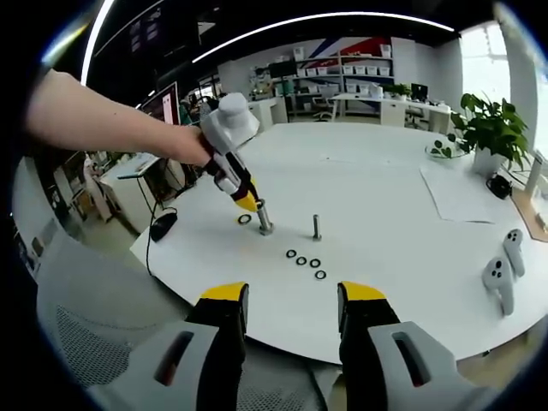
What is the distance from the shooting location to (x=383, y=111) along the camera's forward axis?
2215mm

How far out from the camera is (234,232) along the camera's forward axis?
40.2 centimetres

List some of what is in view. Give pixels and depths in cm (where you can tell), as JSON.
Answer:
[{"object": "potted plant", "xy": [488, 134]}, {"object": "threaded stud", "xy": [265, 218], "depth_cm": 36.5}, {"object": "loose washer", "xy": [245, 219], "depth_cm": 43.3}, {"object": "white table", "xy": [385, 197], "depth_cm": 40.9}]

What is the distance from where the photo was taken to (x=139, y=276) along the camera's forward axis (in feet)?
1.07

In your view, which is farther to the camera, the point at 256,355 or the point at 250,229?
the point at 250,229

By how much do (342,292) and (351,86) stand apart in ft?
17.68

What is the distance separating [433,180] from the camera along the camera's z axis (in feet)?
1.40

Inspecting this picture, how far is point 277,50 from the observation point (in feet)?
13.11

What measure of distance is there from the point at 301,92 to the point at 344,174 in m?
5.26

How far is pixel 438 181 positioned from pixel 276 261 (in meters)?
0.55

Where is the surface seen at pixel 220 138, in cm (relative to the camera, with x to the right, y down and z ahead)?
(-8.9, -9.1, 22.3)

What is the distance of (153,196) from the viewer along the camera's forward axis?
5.550ft

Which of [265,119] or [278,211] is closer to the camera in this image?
[278,211]

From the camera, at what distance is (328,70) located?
3.98 metres

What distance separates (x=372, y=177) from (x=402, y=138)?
19.35 inches

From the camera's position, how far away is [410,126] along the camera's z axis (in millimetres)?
3036

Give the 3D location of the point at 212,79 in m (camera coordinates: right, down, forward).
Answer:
(-2.399, -4.138, 4.542)
